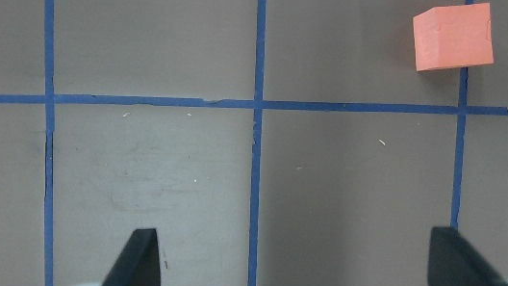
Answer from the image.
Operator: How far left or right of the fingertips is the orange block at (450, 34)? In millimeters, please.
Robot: 175 millimeters to the right
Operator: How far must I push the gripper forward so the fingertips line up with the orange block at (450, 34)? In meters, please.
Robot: 0.326 meters
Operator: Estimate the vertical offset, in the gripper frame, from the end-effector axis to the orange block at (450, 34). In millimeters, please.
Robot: 71 millimeters up
